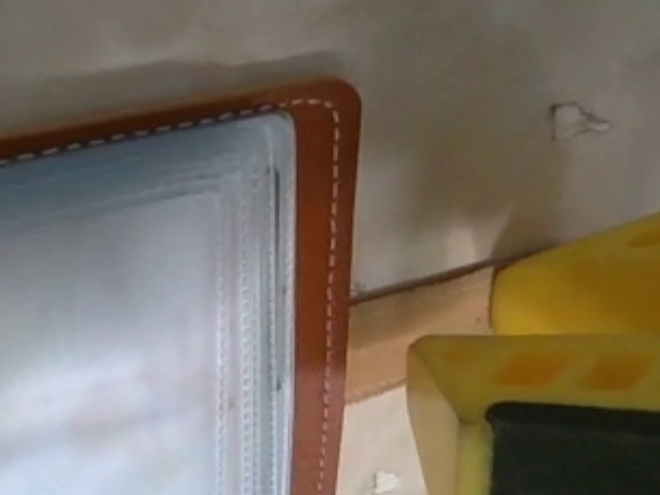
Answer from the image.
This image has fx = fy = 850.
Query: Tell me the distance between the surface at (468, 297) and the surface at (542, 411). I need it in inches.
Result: 2.3 inches
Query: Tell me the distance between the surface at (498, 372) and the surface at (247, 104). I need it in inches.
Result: 2.0 inches
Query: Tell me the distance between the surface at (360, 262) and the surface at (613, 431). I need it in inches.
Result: 2.3 inches
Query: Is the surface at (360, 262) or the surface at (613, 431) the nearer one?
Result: The surface at (613, 431)
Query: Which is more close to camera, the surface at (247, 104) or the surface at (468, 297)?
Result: The surface at (247, 104)
